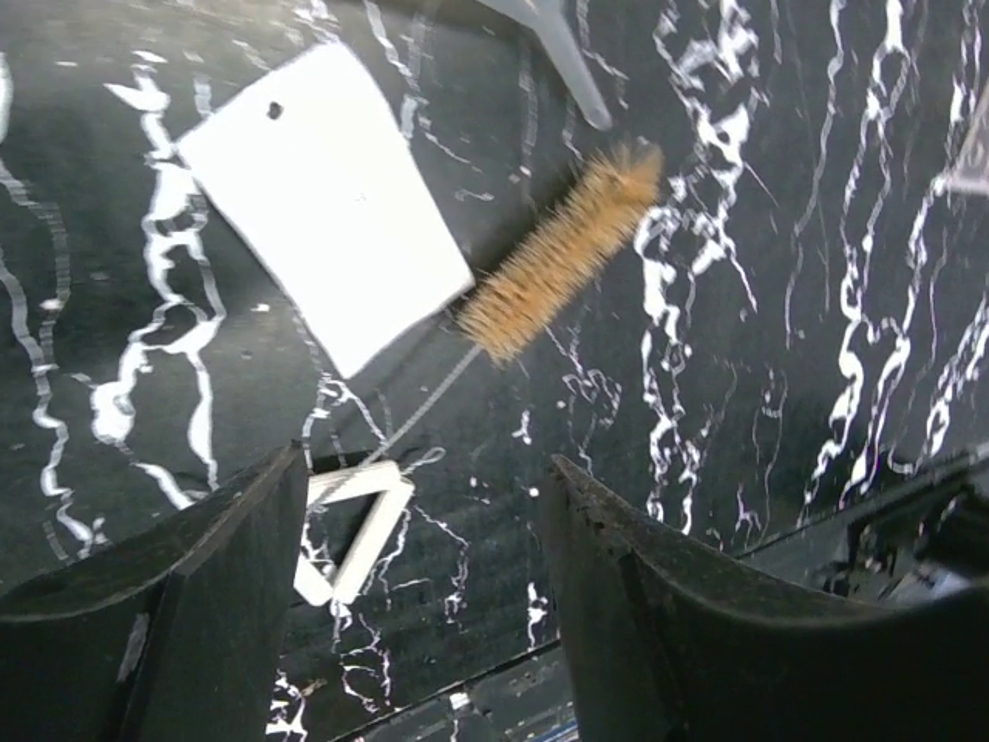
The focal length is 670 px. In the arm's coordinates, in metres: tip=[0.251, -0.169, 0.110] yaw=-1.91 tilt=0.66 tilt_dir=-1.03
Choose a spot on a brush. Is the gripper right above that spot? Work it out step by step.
Brush: at (557, 262)
Spot straight below the gripper: (300, 336)
Offset right in the picture ≈ 0.091 m
Offset up in the picture ≈ 0.021 m
Picture right, in the arm's axes = (cos(yaw), sin(yaw)) = (cos(-1.91), sin(-1.91)) = (-0.333, -0.943)
Picture up, in the arm's axes = (-sin(yaw), cos(yaw)) = (0.943, -0.333)
Move = offset right · picture right + offset up · picture up = 0.091 · (-0.333, -0.943) + 0.021 · (0.943, -0.333) = (-0.010, -0.093) m
Target = tip + move = (0.251, -0.169) + (-0.010, -0.093) = (0.241, -0.262) m
Length of the move = √((-0.010)² + (-0.093)²) = 0.094 m
Lined up (within 0.02 m)? 0.094 ≥ 0.02, so no
